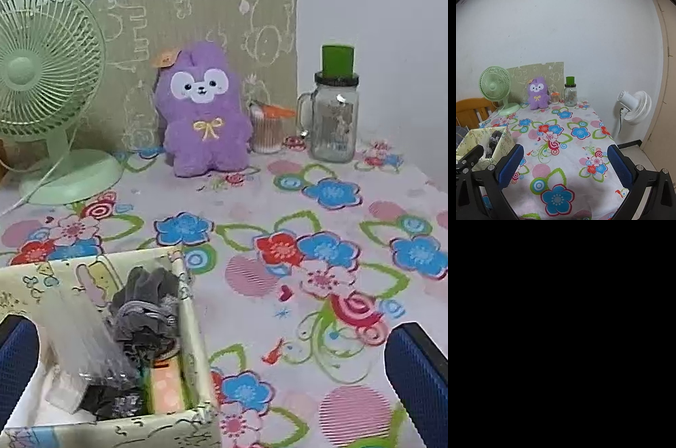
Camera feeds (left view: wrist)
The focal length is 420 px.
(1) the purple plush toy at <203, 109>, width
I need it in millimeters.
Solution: 131
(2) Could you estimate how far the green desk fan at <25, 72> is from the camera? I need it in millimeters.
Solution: 456
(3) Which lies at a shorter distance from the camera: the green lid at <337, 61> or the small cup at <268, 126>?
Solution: green lid
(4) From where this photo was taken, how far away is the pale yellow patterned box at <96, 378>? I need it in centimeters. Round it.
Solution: 25
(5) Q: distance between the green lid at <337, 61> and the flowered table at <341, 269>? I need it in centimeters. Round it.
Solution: 34
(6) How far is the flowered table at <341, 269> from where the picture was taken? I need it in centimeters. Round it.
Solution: 43
